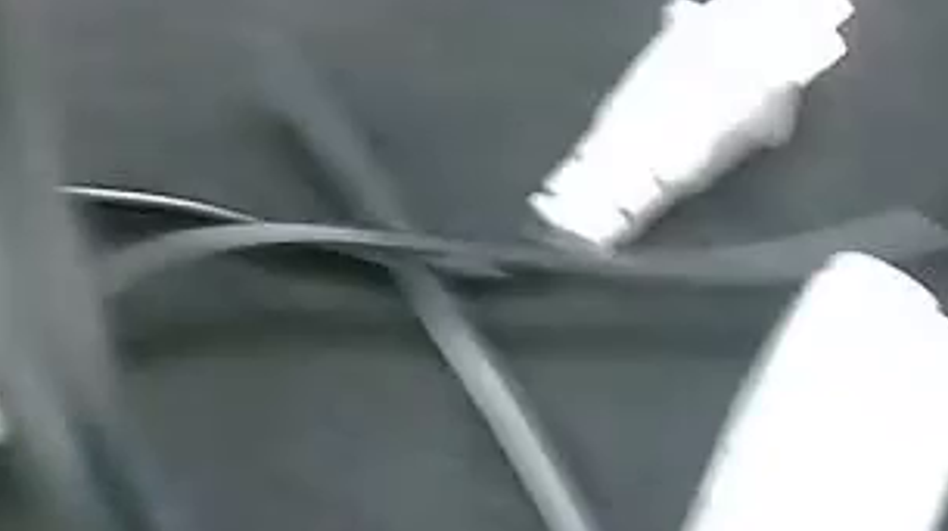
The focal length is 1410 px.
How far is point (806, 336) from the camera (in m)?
0.21
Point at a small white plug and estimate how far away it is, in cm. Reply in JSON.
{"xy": [710, 91], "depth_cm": 22.4}
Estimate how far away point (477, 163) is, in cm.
23.3
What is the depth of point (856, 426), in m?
0.20
